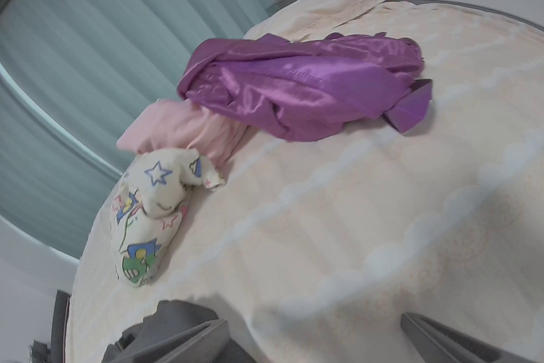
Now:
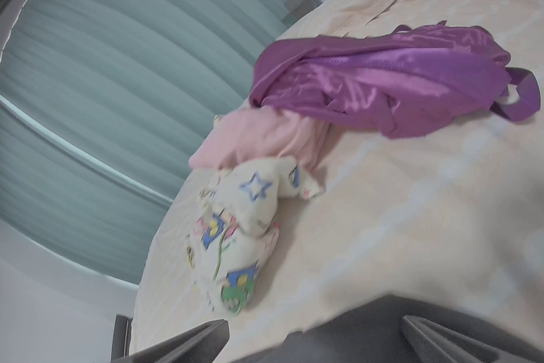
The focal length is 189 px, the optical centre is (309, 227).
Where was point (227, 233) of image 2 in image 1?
[133, 211]
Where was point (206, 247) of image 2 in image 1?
[118, 222]
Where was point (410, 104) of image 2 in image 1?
[294, 111]
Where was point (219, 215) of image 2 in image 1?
[134, 195]
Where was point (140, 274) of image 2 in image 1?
[82, 248]
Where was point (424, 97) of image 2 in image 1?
[303, 104]
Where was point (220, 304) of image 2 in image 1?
[122, 274]
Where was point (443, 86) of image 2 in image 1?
[327, 96]
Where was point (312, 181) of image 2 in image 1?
[214, 173]
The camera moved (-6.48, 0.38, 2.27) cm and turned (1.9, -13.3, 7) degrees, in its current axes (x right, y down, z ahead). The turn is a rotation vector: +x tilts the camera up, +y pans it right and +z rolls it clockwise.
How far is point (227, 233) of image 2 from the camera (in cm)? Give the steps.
Same point in image 1: (133, 211)
Lens distortion: too large to triangulate
Depth by eye ~ 16.0 cm
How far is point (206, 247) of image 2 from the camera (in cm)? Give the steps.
Same point in image 1: (118, 222)
Lens distortion: too large to triangulate
Depth by eye ~ 17.1 cm
